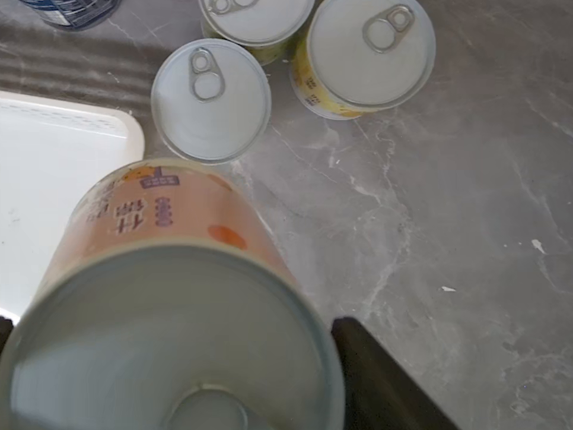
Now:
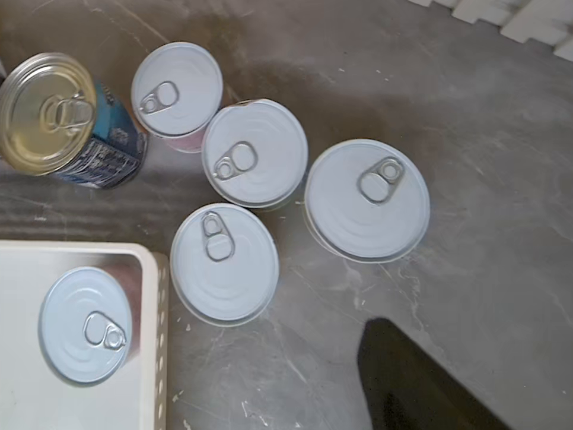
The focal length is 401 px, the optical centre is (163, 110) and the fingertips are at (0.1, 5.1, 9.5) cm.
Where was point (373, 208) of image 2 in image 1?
[375, 56]
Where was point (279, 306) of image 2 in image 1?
[254, 162]
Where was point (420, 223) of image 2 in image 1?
[421, 73]
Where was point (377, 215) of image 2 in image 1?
[378, 63]
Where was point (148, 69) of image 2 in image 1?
out of view
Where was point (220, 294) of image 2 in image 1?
[202, 133]
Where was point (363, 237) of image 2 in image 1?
[360, 84]
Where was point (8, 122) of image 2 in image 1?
out of view
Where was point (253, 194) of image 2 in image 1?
[250, 32]
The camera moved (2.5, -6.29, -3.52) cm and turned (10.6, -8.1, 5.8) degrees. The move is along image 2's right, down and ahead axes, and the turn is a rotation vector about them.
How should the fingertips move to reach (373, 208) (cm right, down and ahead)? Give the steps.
Match in image 1: (375, 56)
Lens distortion: small, but non-square pixels can throw off triangulation
Depth ≈ 26.6 cm
Right of the camera ≈ 13.9 cm
Down from the camera ≈ 6.1 cm
From the fingertips = (right, down, depth) - fingertips = (13.9, 6.1, 26.6) - (0.1, 5.1, 9.5) = (13.8, 1.0, 17.1) cm
Would closing now pinch that exact spot? no
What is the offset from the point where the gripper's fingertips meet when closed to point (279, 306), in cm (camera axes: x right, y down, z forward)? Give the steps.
Match in image 1: (254, 162)
Lens distortion: small, but non-square pixels can throw off triangulation
Depth ≈ 31.9 cm
Right of the camera ≈ 9.2 cm
Down from the camera ≈ 14.5 cm
From the fingertips = (right, down, depth) - fingertips = (9.2, 14.5, 31.9) - (0.1, 5.1, 9.5) = (9.1, 9.4, 22.4) cm
Would closing now pinch that exact spot? no
